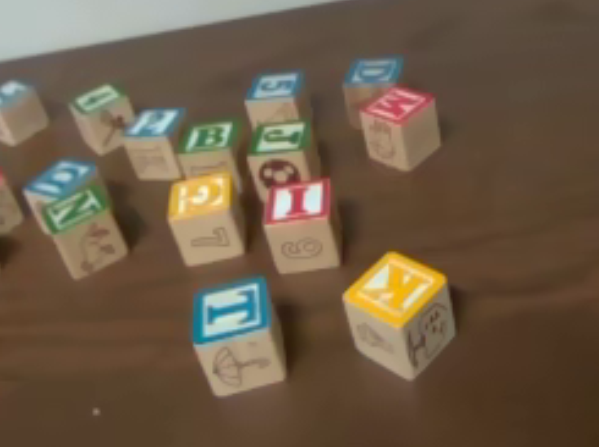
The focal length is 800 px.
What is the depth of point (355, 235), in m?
0.378
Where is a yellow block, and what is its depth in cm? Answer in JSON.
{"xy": [402, 284], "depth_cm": 30.2}
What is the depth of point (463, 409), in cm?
28.6
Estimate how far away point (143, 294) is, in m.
0.374
